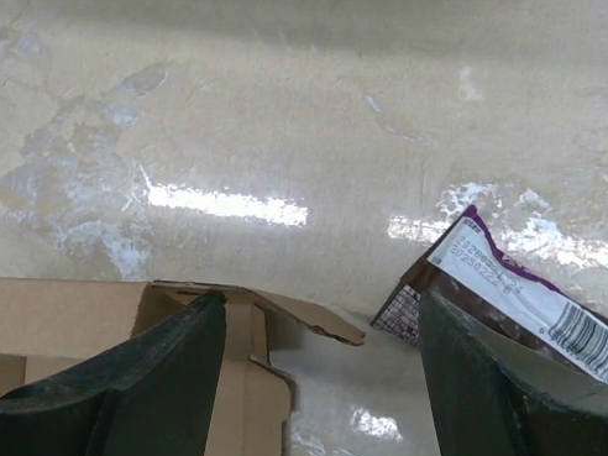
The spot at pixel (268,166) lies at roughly 8.8 inches from the camera.
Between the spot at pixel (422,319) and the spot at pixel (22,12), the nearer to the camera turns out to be the spot at pixel (422,319).
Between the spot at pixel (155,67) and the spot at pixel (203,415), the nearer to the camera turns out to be the spot at pixel (203,415).
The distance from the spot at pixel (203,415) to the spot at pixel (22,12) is 10.2 inches.
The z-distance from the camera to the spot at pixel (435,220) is 7.9 inches.
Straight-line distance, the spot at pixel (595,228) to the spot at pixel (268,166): 5.5 inches.
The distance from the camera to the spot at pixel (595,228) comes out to 7.3 inches.
